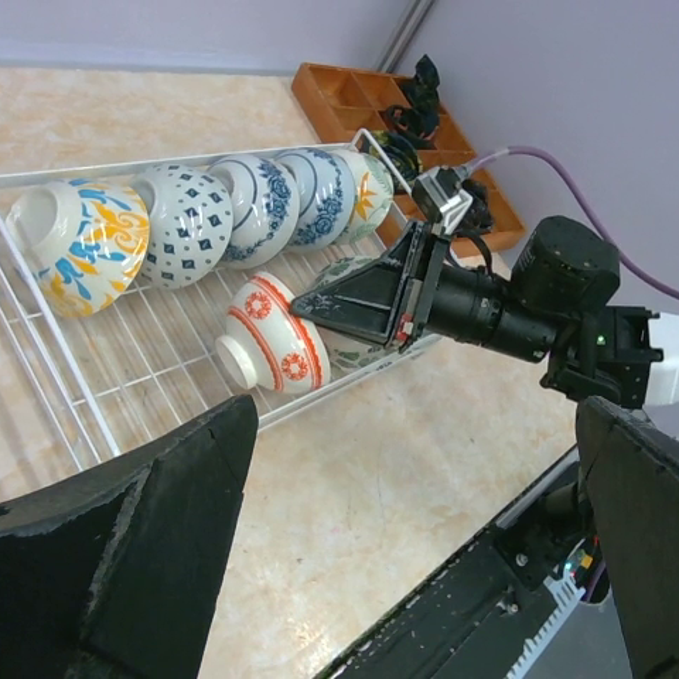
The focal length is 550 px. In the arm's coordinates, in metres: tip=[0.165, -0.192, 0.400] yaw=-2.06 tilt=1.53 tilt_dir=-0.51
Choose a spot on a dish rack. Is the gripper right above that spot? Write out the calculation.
Dish rack: pixel (118, 375)
Spot straight below the gripper: (171, 632)
Gap right in the picture ≈ -0.100 m
Gap up in the picture ≈ 0.199 m
Picture right, in the arm's axes = (cos(yaw), sin(yaw)) = (cos(-2.06), sin(-2.06)) = (-0.470, -0.883)
Picture up, in the arm's axes = (-sin(yaw), cos(yaw)) = (0.883, -0.470)
Move = gap right · picture right + gap up · picture up = -0.100 · (-0.470, -0.883) + 0.199 · (0.883, -0.470) = (0.223, -0.005) m
Goal = tip + move = (0.165, -0.192) + (0.223, -0.005) = (0.388, -0.197) m
Length of the move = √(0.223² + (-0.005)²) = 0.223 m
Lined up (within 0.02 m)? 0.223 ≥ 0.02, so no
